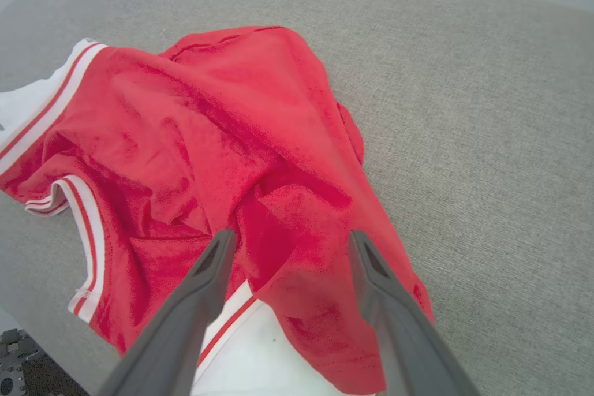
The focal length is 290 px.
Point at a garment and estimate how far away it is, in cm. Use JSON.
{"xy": [191, 141], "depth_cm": 15.1}
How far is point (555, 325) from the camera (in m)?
0.154
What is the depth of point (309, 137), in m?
0.144
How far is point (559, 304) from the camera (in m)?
0.157
